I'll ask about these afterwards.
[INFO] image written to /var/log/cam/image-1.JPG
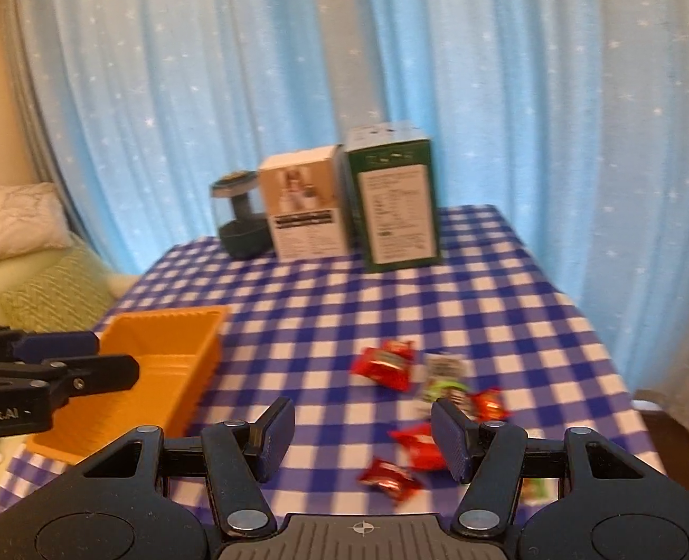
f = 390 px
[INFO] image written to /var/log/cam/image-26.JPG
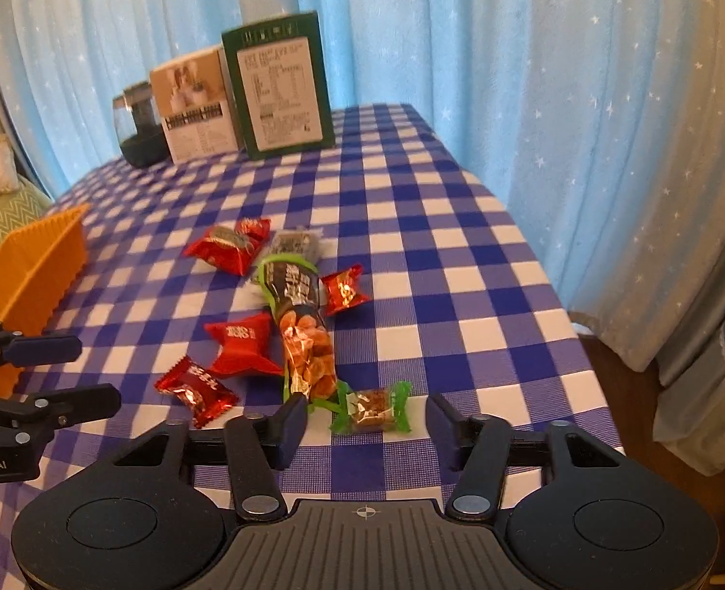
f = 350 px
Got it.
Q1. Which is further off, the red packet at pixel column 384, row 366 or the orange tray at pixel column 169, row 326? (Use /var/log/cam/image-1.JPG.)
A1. the orange tray

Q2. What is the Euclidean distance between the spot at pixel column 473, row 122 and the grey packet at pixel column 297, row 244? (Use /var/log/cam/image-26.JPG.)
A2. 24.4 inches

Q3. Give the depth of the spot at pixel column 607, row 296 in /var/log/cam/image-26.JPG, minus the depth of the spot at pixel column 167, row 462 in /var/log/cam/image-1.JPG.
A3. 34.6 inches

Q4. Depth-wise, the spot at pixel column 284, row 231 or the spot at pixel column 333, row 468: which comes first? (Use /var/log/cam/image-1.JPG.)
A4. the spot at pixel column 333, row 468

